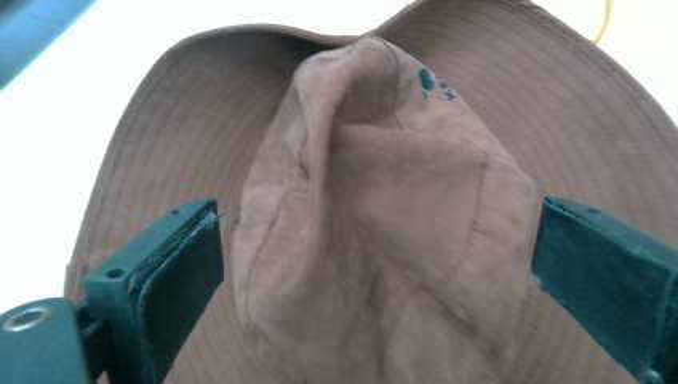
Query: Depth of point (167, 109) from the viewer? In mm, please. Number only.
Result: 229
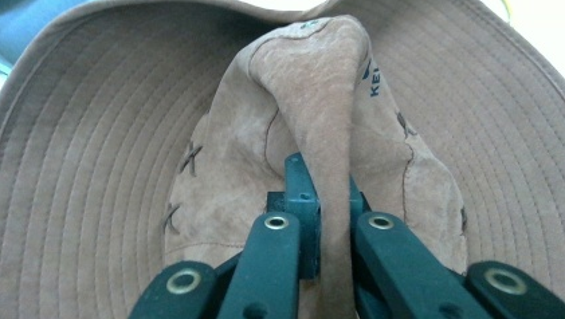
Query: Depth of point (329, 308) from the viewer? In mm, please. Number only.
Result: 77
